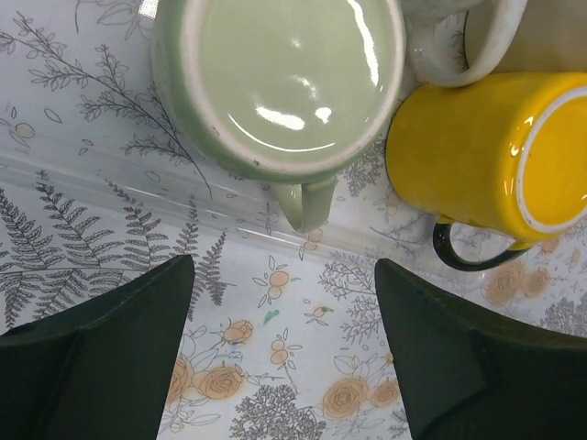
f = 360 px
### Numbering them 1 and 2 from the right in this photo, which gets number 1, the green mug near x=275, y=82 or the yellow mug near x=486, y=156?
The yellow mug.

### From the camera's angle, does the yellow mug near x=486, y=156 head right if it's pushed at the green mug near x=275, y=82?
No.

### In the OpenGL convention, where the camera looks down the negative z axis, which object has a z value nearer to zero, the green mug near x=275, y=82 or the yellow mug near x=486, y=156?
The green mug.

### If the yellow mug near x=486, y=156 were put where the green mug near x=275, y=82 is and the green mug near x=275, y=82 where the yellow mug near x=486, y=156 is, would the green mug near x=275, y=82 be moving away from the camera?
Yes.

